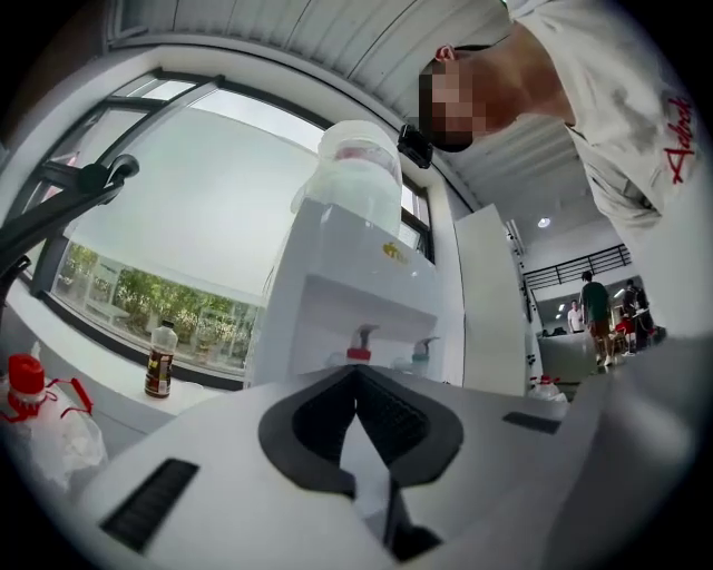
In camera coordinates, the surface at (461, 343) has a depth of 1.07 metres.
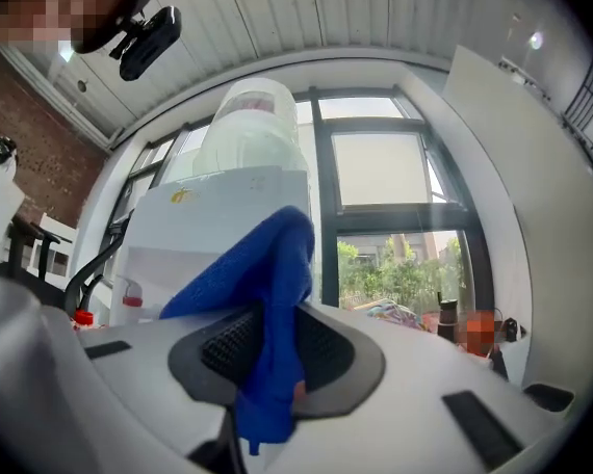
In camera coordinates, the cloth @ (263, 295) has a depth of 0.10 metres.
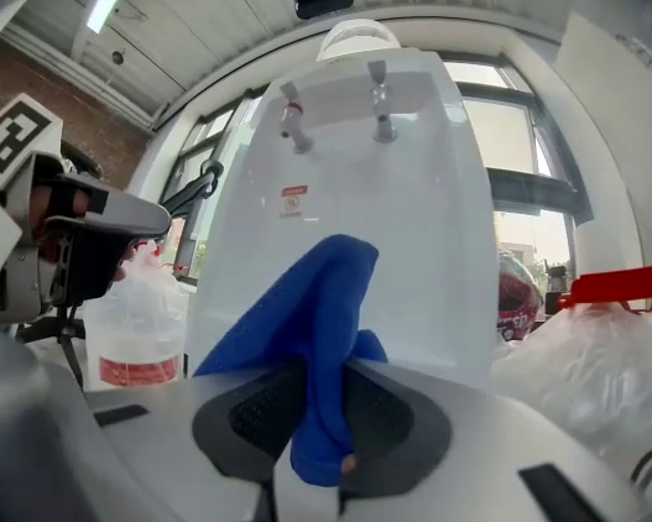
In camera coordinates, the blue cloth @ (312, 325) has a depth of 0.10 metres.
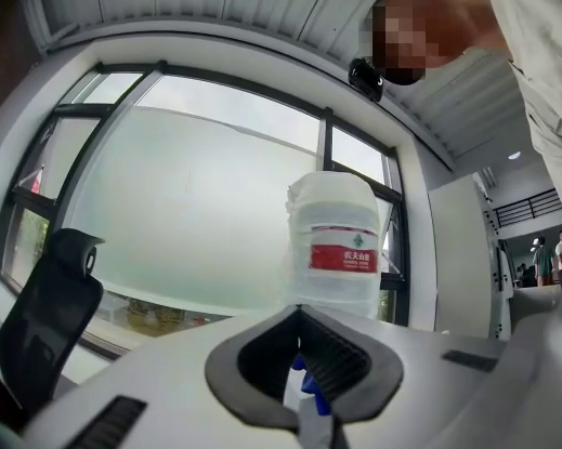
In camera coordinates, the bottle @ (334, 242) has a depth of 0.34 metres.
